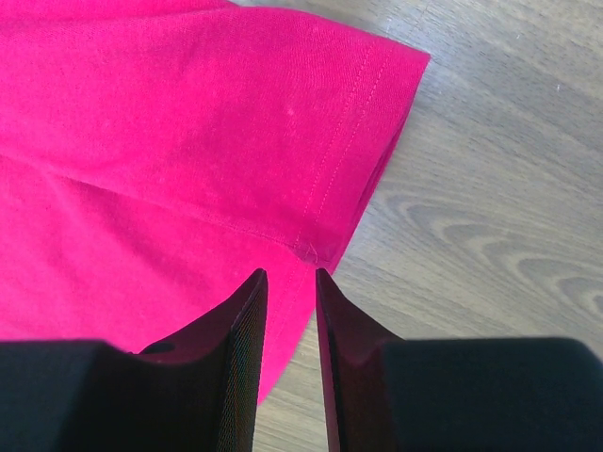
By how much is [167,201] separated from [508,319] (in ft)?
0.644

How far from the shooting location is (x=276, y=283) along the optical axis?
0.206 metres

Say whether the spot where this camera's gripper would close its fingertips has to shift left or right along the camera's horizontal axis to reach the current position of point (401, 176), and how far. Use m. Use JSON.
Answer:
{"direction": "right", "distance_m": 0.051}

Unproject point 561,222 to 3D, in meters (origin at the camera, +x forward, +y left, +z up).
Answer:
(0.180, -0.126, 0.003)

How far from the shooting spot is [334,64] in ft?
0.481

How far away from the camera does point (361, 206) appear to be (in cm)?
17.9

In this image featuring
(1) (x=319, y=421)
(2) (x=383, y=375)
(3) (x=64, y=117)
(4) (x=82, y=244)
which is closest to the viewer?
(2) (x=383, y=375)

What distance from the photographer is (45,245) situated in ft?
0.673

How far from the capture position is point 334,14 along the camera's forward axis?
0.146 metres

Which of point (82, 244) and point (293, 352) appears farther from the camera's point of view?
point (293, 352)

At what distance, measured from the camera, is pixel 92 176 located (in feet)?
0.585

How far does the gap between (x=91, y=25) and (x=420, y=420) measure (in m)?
0.179

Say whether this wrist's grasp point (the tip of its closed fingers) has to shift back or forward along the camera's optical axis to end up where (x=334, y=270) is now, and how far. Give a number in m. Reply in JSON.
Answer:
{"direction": "forward", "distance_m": 0.054}

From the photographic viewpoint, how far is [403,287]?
0.672 ft

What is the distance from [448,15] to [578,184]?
98 millimetres

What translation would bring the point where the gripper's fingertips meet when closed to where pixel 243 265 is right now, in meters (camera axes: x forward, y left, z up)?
(0.053, 0.027, -0.001)

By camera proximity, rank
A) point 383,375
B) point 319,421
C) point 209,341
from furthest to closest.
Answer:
point 319,421, point 209,341, point 383,375

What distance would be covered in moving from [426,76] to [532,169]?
66 millimetres

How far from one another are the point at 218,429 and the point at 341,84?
0.129 m

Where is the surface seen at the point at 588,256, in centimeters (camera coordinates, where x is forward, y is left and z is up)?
(18.7, -14.5, -1.4)

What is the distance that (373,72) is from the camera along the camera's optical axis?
14.7 cm

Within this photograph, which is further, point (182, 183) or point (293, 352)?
point (293, 352)

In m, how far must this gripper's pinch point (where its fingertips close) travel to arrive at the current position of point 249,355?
0.049

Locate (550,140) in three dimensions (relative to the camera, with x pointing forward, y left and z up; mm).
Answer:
(162, -109, 39)

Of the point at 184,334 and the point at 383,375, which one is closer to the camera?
the point at 383,375

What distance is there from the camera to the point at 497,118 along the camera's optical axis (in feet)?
0.523

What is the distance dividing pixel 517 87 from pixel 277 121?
3.98 inches
